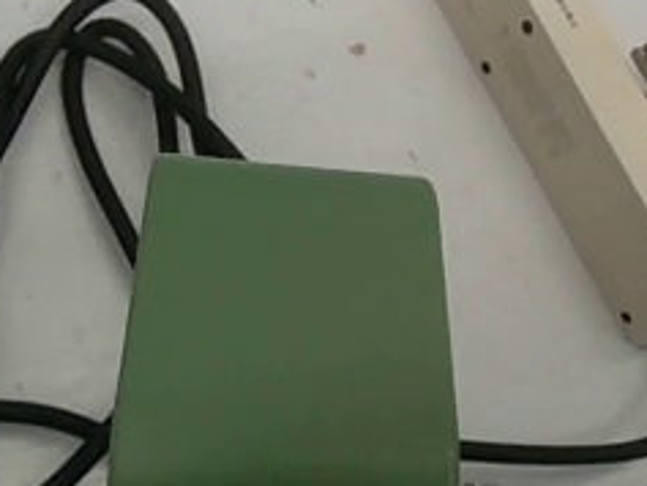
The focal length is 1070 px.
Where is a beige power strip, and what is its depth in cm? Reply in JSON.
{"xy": [642, 227], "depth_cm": 39.2}
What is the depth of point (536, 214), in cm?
42.2
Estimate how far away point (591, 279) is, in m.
0.424
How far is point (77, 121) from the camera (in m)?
0.355
